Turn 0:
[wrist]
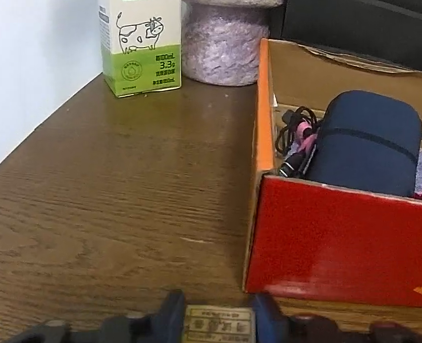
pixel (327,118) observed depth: 248 mm.
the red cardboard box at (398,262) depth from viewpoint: 146 mm.
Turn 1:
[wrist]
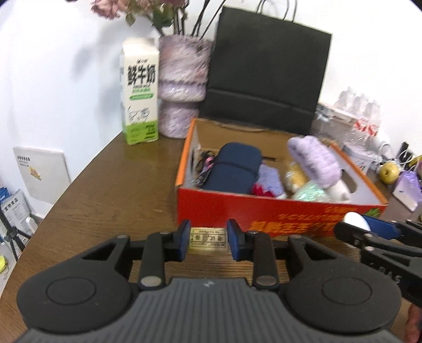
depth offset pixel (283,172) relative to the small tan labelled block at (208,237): 264 mm.
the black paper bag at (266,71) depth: 368 mm.
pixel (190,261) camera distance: 203 mm.
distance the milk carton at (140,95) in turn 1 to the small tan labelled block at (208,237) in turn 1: 340 mm.
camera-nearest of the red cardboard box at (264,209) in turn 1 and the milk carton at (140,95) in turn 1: The red cardboard box.
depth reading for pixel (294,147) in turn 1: 307 mm.
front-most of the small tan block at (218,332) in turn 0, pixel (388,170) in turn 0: The small tan block at (218,332) in turn 0.
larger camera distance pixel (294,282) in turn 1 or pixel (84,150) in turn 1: Pixel (84,150) in turn 1.
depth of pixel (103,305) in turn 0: 165 mm.
